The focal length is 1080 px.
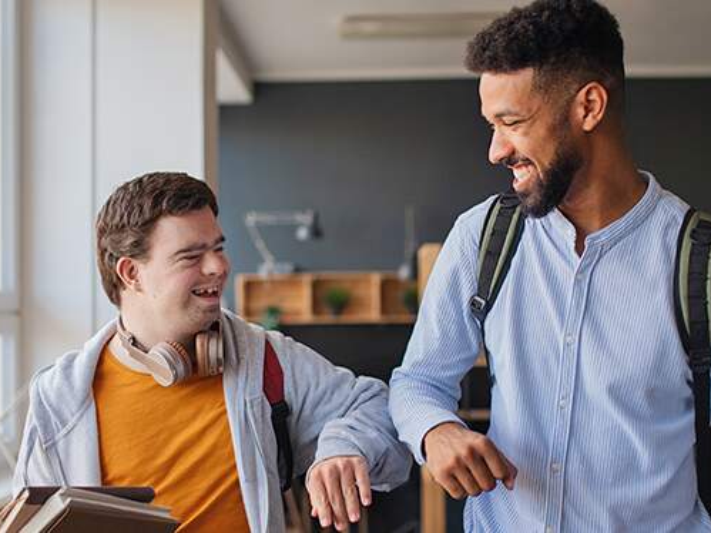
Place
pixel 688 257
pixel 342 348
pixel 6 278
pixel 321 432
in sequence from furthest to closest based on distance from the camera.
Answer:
pixel 342 348, pixel 6 278, pixel 321 432, pixel 688 257

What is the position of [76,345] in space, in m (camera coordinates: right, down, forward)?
(-1.01, 0.28, 3.86)

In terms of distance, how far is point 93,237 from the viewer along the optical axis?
12.6ft

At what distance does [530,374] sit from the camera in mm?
1595

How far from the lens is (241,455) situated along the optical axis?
5.94 feet

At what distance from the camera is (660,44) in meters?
6.69

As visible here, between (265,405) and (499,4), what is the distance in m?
4.27

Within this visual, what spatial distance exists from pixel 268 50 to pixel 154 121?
2.80 m

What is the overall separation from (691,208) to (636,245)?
11 cm

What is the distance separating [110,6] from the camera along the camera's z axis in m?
4.01

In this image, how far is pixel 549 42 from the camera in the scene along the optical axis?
5.13 feet

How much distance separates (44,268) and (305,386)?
2.21 m

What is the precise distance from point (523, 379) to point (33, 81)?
281 cm

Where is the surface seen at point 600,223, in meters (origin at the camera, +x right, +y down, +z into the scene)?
(0.37, -0.07, 1.62)

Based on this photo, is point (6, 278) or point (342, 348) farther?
point (342, 348)

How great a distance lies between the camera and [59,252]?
3.86 metres

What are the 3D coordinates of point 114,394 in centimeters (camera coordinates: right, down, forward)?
(-43, 23, 190)

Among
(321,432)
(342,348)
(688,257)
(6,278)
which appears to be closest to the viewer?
(688,257)

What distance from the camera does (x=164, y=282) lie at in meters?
1.88

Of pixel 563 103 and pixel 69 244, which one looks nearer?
pixel 563 103

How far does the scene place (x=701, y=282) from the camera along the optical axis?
1521 mm

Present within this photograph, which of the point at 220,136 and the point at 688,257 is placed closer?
the point at 688,257

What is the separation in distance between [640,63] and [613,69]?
5.94 m
